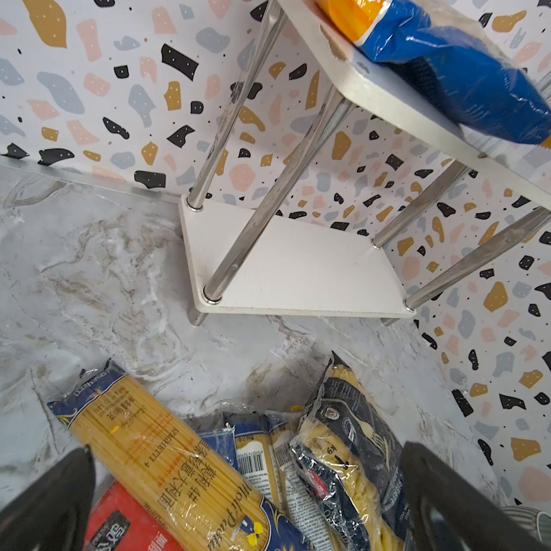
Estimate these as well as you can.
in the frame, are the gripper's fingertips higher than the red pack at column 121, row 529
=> yes
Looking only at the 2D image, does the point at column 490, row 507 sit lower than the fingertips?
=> yes
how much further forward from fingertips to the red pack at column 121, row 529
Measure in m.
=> 0.098 m
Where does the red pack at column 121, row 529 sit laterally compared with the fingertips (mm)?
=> left by 112 mm
